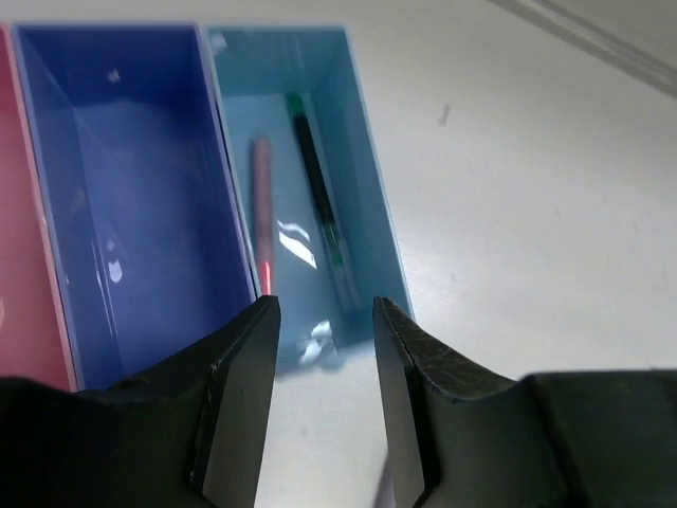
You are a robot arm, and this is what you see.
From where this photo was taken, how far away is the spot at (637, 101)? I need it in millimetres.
Around 384 mm.
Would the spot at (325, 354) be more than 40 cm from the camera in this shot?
no
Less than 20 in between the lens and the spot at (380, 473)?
yes
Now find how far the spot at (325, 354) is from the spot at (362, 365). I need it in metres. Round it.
That's roughly 0.03 m.
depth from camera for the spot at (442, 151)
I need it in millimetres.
Estimated at 308 mm.
